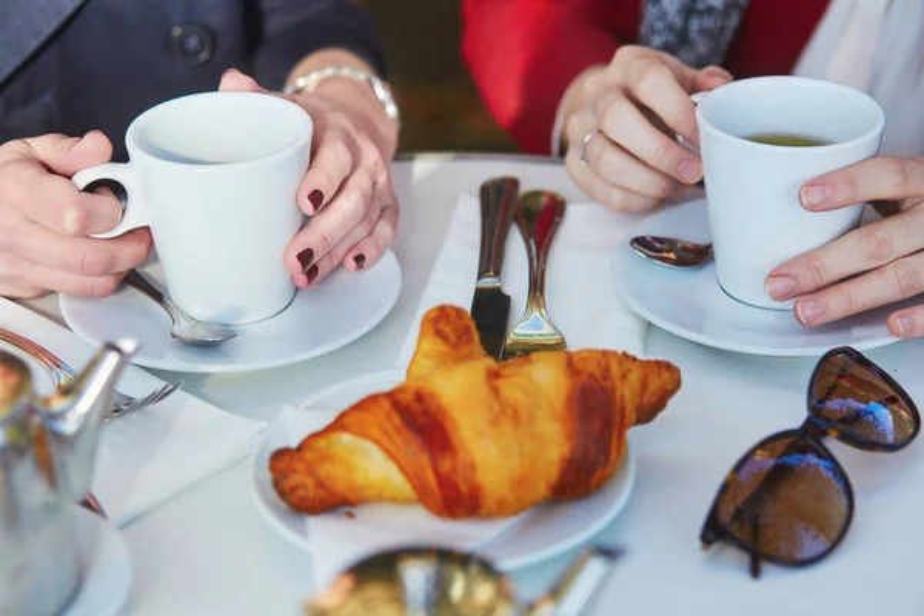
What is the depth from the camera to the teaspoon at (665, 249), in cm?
77.3
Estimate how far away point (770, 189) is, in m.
0.702
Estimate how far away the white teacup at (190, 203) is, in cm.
67.9
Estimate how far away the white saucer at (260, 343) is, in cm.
69.5
